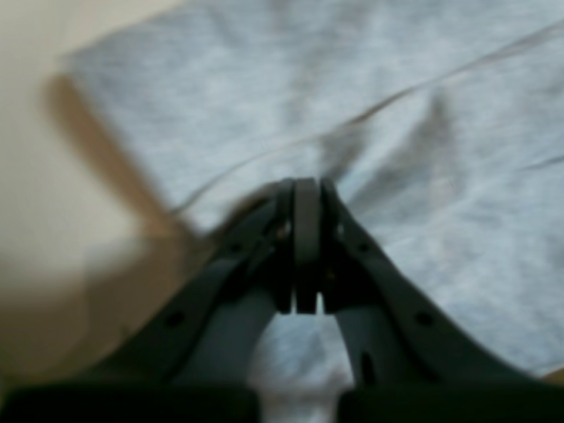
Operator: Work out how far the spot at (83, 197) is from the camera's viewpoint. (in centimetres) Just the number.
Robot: 12.4
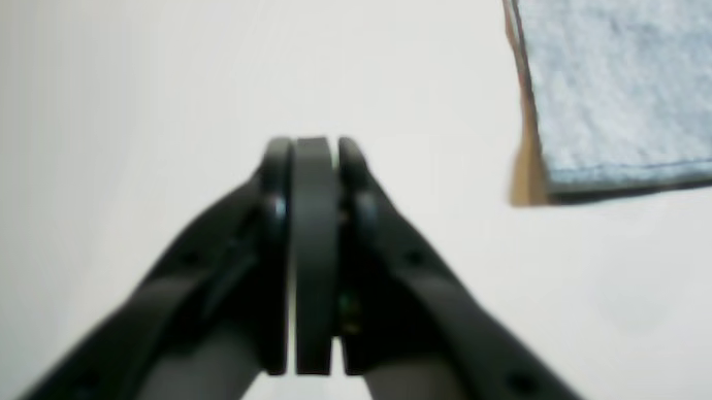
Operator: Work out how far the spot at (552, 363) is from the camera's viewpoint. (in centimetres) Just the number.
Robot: 16.6
